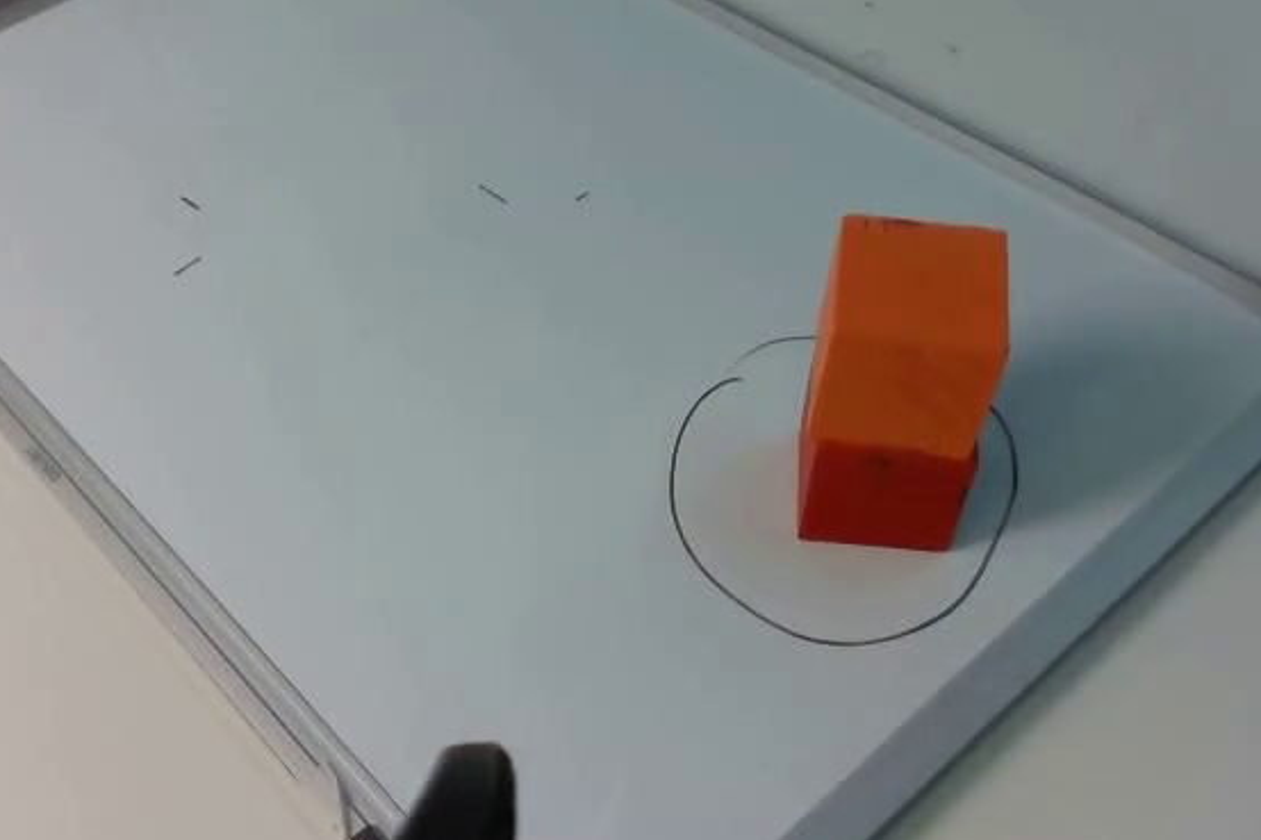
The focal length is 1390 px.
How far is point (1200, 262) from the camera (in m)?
0.56
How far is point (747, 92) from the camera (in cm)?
64.6
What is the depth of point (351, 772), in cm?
43.4
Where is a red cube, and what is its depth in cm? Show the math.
Position in the image: (884, 492)
Opposite edges: (801, 489), (962, 500)
Apparent size = √((962 - 801)² + (500 - 489)²) = 161 px
Actual size ≈ 5.1 cm
Distance = focal length · actual size / apparent size = 1390 · 5.1 / 161 = 44.0 cm
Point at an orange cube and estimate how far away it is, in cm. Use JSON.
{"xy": [913, 326], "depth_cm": 40.4}
